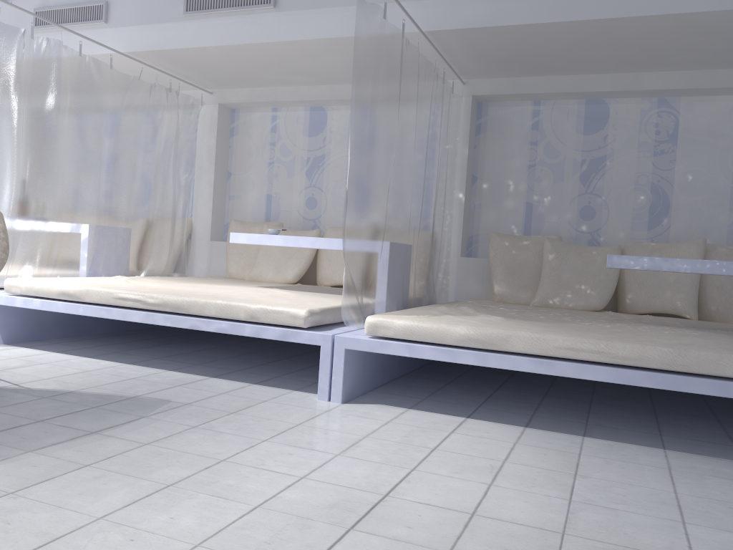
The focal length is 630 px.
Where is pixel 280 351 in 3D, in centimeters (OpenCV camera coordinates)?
(-57, 50, 416)

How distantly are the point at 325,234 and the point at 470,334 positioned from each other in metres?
2.61

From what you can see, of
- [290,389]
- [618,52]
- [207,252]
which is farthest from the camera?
[207,252]

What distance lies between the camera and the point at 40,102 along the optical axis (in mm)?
3894

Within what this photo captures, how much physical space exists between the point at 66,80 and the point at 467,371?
10.2 ft

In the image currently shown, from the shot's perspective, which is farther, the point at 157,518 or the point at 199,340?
the point at 199,340

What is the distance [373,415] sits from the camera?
263 cm

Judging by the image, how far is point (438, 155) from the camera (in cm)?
417

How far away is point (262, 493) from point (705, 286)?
331cm

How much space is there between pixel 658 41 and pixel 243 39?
2.56 metres

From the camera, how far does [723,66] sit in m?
4.00

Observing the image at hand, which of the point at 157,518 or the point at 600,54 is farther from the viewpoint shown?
the point at 600,54

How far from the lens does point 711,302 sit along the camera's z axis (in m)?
3.92

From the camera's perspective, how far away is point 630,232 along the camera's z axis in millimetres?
4427

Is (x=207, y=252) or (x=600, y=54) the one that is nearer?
(x=600, y=54)

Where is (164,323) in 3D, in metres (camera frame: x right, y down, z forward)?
(-1.00, 0.24, 3.16)

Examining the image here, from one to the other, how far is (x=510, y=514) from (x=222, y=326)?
1.76 meters

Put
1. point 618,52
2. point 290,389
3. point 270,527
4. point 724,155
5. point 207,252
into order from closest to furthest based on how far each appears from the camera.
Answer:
point 270,527, point 290,389, point 618,52, point 724,155, point 207,252

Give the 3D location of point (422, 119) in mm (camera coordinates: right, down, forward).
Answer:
(335, -925, 3788)

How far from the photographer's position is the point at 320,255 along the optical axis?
16.3ft

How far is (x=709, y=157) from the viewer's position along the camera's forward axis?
167 inches

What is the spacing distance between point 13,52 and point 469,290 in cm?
328

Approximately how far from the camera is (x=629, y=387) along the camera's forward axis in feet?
12.1
